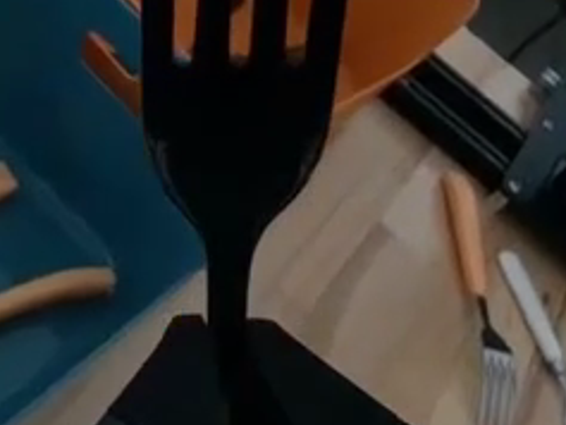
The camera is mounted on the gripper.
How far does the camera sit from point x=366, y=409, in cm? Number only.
7.9
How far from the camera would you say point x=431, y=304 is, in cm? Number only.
51.1
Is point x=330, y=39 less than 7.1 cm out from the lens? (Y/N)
N.
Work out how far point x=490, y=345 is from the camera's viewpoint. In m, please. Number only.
0.512
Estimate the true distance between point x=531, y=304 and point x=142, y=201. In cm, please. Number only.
30.2
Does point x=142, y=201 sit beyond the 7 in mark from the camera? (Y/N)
Y.
